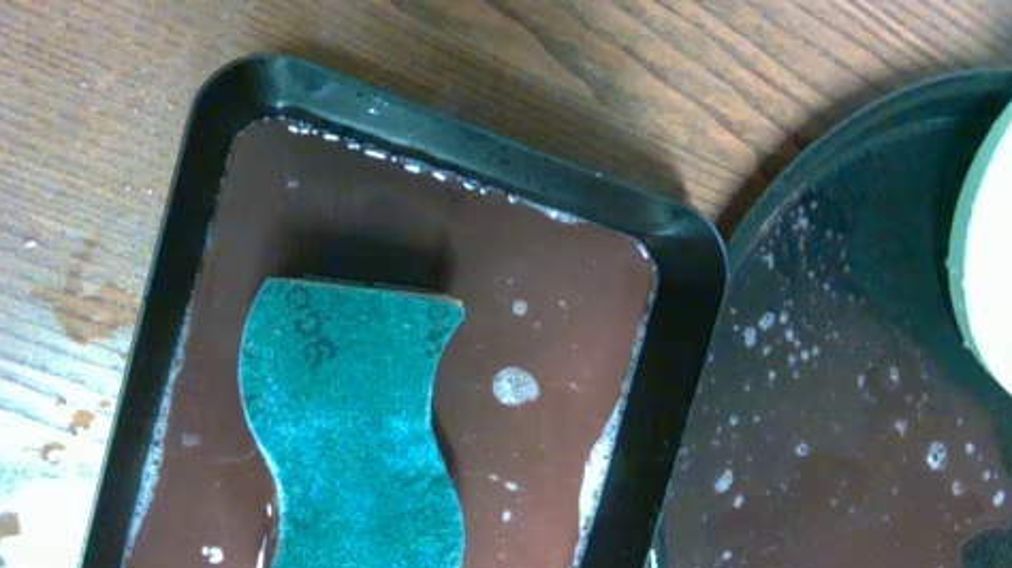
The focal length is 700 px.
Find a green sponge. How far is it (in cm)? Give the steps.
Position in the image: (353, 453)
Edges: (264, 453), (441, 451)
Size in pixels = sqrt((441 - 264)**2 + (453 - 451)**2) = 177 px
Physical size ~ 5.8 cm
Depth = focal length * physical size / size in pixels = 700 * 5.8 / 177 = 22.9 cm
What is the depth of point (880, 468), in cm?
32.7
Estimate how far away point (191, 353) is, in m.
0.24
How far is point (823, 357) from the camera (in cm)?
30.9
